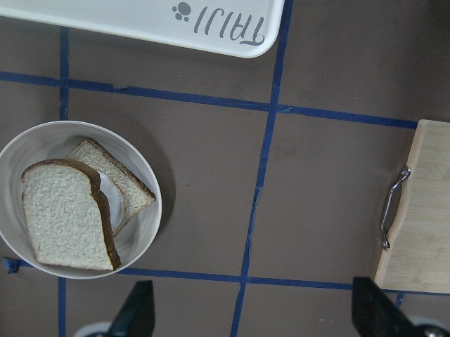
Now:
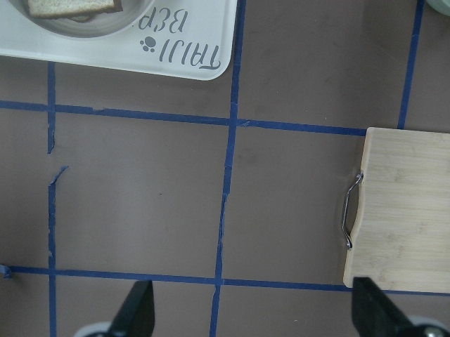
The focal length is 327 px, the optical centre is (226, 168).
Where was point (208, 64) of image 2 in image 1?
[250, 39]
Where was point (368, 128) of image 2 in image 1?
[420, 121]
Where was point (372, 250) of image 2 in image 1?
[410, 252]
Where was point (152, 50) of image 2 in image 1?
[186, 19]
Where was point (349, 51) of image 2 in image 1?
[408, 33]
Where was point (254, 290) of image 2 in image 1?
[281, 289]
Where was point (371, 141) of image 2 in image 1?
[423, 135]
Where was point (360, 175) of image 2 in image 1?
[406, 172]
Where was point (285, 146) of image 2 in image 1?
[328, 137]
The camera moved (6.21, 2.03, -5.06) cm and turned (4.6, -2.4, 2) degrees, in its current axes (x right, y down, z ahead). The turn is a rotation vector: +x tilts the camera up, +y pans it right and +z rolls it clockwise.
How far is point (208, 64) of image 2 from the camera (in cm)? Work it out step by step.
Match in image 1: (250, 39)
Lens distortion: small
With the camera's turn undone = (250, 39) rotated by (-4.6, 2.4, -2) degrees = (259, 67)
Shift in x = 259 - 208 = 51 px
Pixels from centre = 259 - 226 = 33 px
Depth = (focal length × move right - pixels from centre × move ahead) / shift = (327 × 6.21 - 33 × (-5.06)) / 51 = (2030.67 - (-166.98)) / 51 = 2197.65 / 51 = 43.1 cm
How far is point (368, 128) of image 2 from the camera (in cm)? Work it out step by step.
Match in image 1: (420, 121)
Lens distortion: small
With the camera's turn undone = (420, 121) rotated by (-4.6, 2.4, -2) degrees = (436, 140)
Shift in x = 436 - 368 = 68 px
Pixels from centre = 436 - 226 = 210 px
Depth = (focal length × move right - pixels from centre × move ahead) / shift = (327 × 6.21 - 210 × (-5.06)) / 68 = (2030.67 - (-1062.6)) / 68 = 3093.27 / 68 = 45.5 cm
